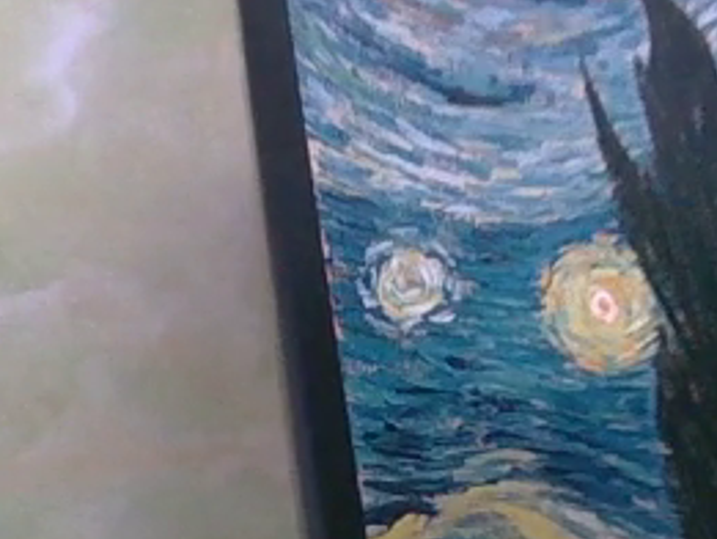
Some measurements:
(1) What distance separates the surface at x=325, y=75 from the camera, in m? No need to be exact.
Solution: 0.12 m
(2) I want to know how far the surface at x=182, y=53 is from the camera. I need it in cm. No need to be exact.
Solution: 23 cm
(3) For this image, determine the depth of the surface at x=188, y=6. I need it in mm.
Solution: 231 mm
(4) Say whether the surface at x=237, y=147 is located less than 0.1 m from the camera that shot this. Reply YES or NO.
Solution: NO
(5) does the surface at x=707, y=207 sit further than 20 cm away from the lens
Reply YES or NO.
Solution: NO
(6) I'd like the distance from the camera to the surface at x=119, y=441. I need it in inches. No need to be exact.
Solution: 8 in
